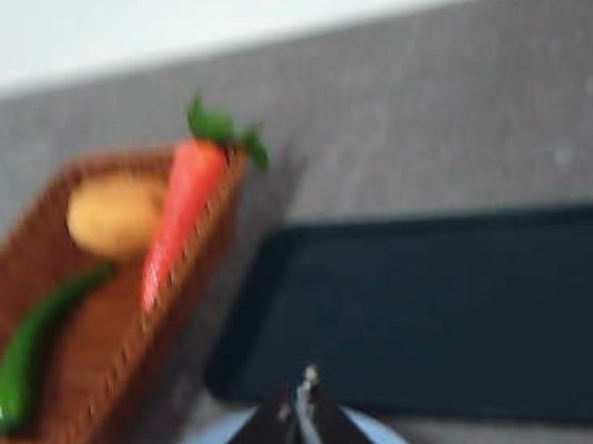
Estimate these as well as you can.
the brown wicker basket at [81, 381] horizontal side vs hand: Left.
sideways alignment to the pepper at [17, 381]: Left: 18.9 centimeters.
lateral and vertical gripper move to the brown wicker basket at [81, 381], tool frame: Left: 15.2 centimeters, then down: 19.3 centimeters.
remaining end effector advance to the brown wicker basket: 33.5 centimeters.
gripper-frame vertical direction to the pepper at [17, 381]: Down.
